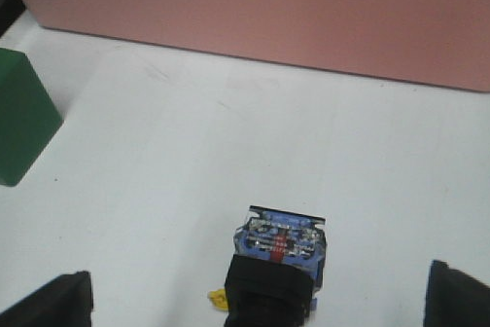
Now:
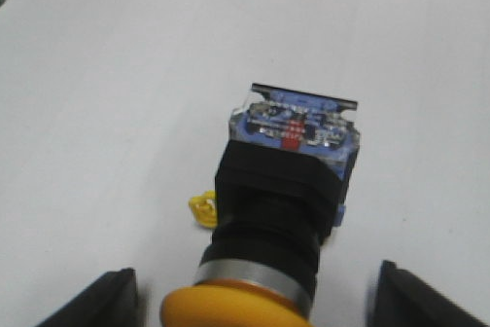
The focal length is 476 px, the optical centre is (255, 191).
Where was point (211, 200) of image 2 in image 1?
[223, 295]
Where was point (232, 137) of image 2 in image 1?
[236, 251]
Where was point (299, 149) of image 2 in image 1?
[282, 260]
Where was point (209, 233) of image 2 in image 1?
[223, 316]
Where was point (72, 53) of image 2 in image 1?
[117, 165]
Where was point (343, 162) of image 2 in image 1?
[314, 267]
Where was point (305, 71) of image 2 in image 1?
[294, 173]
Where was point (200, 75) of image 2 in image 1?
[214, 180]
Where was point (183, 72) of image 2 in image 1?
[201, 178]
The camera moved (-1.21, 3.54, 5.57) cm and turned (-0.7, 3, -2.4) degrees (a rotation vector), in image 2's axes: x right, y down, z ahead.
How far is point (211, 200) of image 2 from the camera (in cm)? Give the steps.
Same point in image 1: (223, 295)
Lens distortion: small
Corrected for the turn = (223, 295) rotated by (0.7, -3, 2.4) degrees = (194, 287)
Parallax in y = 287 - 200 = 87 px
Pixels from centre = 287 - 191 = 96 px
Depth = (focal length × move down - pixels from centre × move ahead) / parallax = (476 × 3.54 - 96 × 5.57) / 87 = (1685.04 - 534.72) / 87 = 1150.32 / 87 = 13.2 cm
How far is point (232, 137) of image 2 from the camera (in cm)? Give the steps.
Same point in image 1: (236, 251)
Lens distortion: small
Corrected for the turn = (236, 251) rotated by (0.7, -3, 2.4) degrees = (209, 244)
Parallax in y = 244 - 137 = 107 px
Pixels from centre = 244 - 191 = 53 px
Depth = (focal length × move down - pixels from centre × move ahead) / parallax = (476 × 3.54 - 53 × 5.57) / 107 = (1685.04 - 295.21) / 107 = 1389.83 / 107 = 13.0 cm
